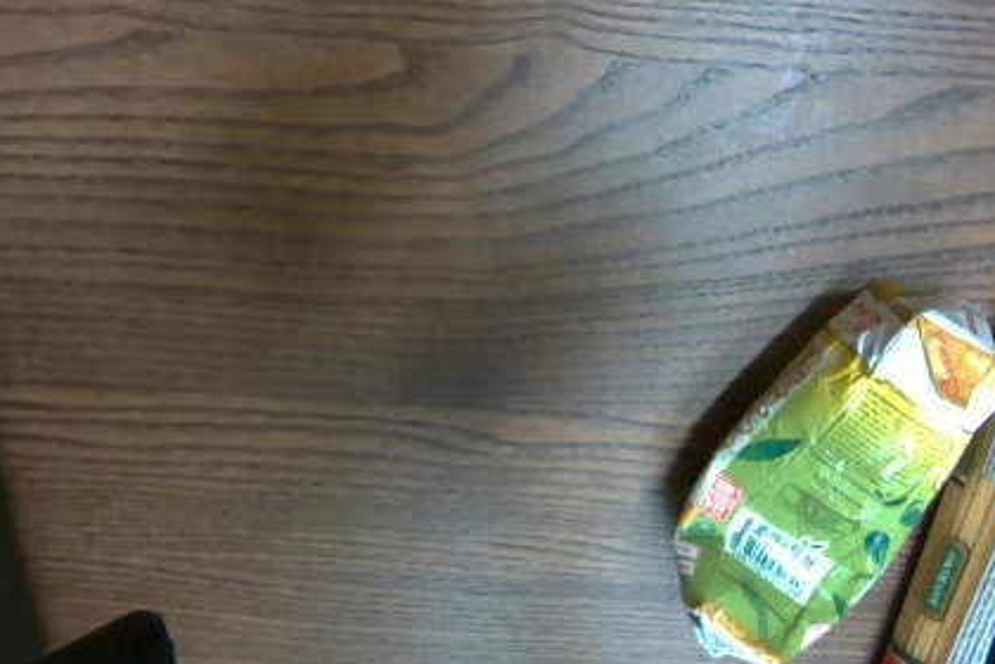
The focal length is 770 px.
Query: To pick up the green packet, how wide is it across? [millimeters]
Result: Just about 64 millimetres.
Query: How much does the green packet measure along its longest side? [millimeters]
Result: Roughly 139 millimetres.
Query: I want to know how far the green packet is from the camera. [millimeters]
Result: Somewhere near 244 millimetres.
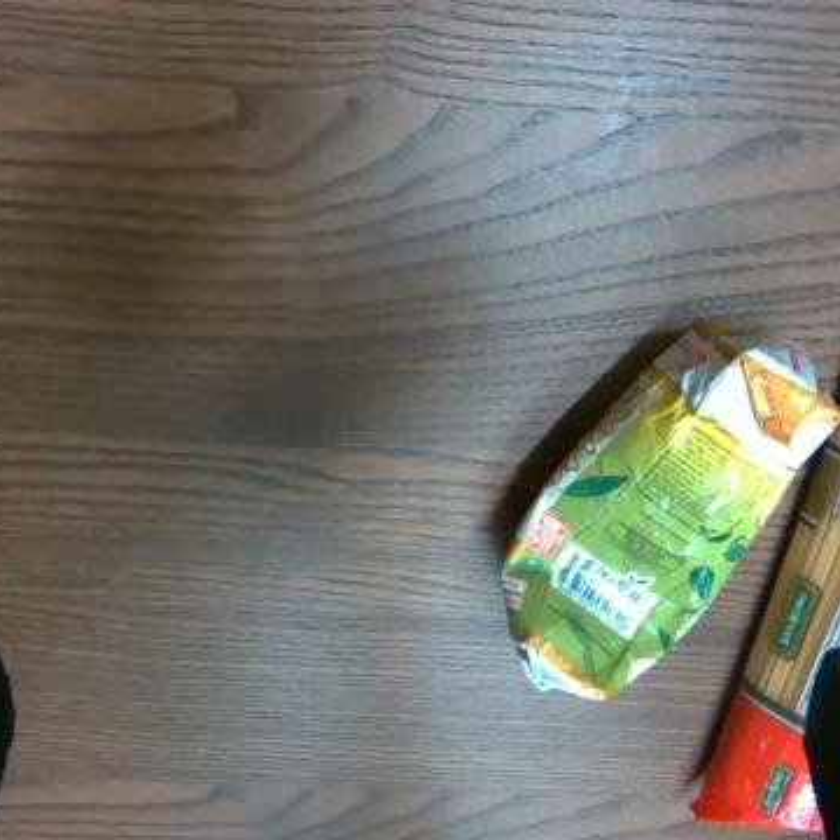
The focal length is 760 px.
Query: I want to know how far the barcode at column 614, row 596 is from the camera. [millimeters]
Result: Somewhere near 262 millimetres.
